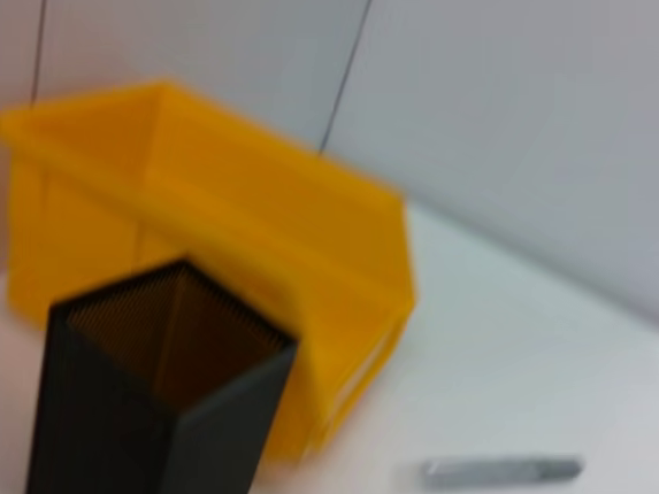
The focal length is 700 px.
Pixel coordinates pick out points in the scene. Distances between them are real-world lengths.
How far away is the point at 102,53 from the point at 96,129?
0.159 feet

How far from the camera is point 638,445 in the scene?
528 mm

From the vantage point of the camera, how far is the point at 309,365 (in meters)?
0.332

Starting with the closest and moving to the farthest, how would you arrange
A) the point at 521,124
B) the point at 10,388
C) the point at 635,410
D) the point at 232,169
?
the point at 10,388 → the point at 232,169 → the point at 635,410 → the point at 521,124

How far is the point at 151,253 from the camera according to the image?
0.366 metres

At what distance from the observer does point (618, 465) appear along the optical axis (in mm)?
498

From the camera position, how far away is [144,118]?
465 millimetres

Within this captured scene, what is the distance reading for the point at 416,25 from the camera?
697 millimetres

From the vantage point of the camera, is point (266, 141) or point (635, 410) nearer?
point (266, 141)

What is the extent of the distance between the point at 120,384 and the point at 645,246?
54.7cm

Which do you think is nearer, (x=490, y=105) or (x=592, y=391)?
(x=592, y=391)

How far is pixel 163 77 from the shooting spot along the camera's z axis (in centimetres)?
49.5

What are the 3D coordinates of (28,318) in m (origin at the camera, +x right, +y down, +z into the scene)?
(-0.184, 0.044, 0.430)

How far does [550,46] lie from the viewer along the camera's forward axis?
0.647 metres

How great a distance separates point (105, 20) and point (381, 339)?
0.255 m

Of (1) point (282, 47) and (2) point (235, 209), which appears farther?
(1) point (282, 47)

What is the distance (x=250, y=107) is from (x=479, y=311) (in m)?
0.273

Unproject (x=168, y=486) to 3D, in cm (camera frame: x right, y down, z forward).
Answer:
(-5.9, 8.7, 25.7)

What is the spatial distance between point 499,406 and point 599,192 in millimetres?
259

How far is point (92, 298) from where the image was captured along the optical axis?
0.962 feet

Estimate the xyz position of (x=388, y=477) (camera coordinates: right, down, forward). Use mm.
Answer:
(34, 135, 413)

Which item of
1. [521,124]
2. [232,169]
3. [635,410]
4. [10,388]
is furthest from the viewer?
[521,124]

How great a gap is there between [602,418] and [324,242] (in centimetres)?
26.5
